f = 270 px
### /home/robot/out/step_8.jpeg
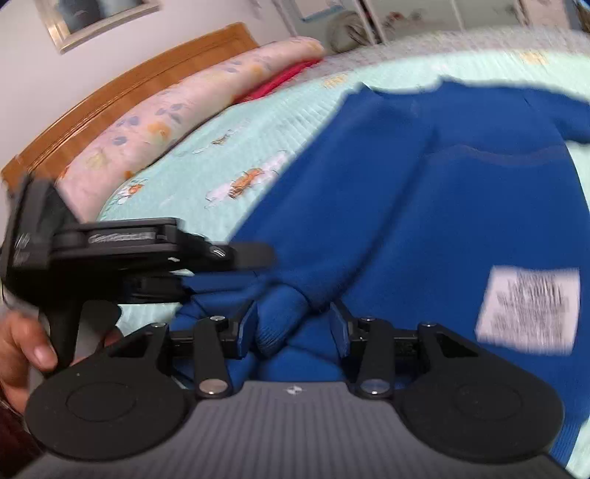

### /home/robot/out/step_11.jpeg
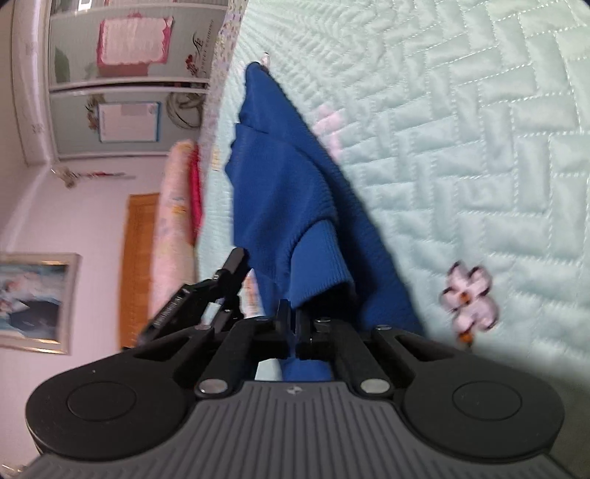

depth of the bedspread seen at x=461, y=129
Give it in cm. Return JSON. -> {"answer_cm": 10.0}
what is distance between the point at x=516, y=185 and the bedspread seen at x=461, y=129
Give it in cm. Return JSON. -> {"answer_cm": 3.7}
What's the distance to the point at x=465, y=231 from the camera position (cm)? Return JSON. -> {"answer_cm": 10.2}
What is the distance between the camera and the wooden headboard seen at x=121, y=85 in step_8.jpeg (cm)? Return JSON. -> {"answer_cm": 102.9}
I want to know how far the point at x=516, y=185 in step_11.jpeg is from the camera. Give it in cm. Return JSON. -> {"answer_cm": 7.8}
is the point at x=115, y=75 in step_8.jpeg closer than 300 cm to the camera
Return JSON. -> {"answer": true}
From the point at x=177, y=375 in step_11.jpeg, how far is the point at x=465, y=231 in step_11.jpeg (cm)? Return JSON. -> {"answer_cm": 11.8}
